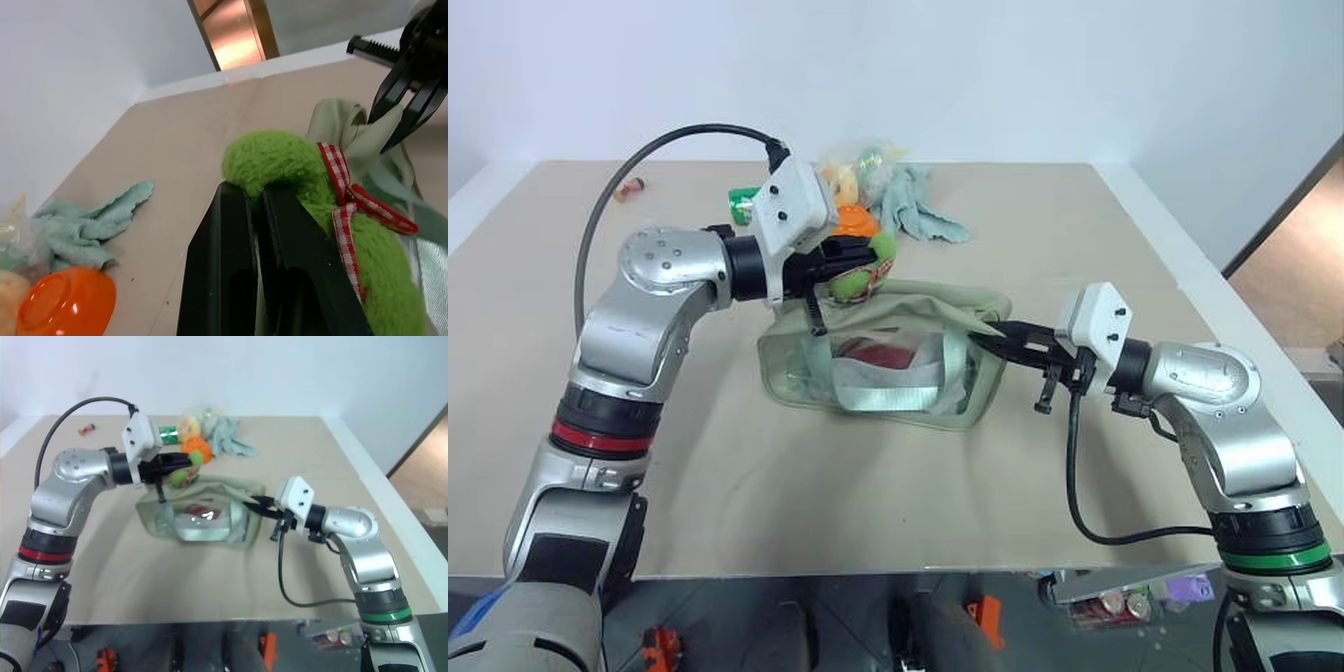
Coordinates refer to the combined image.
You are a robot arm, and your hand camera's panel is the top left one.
What's the z-distance of the red-checked ribbon at (346, 211) from the camera? Answer in mm. Return JSON.
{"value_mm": 86}
Which is farther out, the spot at (53, 269) or the spot at (262, 207)? Return JSON.
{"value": "spot at (53, 269)"}
If you stretched a string from the red-checked ribbon at (346, 211) straight to the spot at (156, 326), how long would it be? Answer in mm. Return JSON.
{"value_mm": 261}
